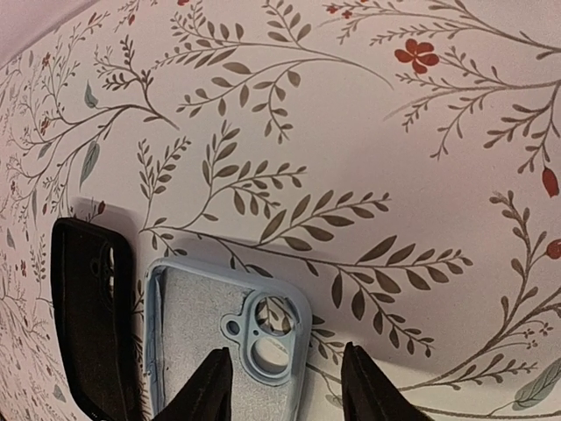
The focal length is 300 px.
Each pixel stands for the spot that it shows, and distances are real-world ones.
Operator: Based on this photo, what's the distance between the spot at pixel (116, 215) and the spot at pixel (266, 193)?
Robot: 89 millimeters
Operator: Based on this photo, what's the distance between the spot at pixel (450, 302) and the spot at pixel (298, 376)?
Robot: 65 millimeters
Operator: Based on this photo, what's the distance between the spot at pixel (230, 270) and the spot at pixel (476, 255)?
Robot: 92 millimeters
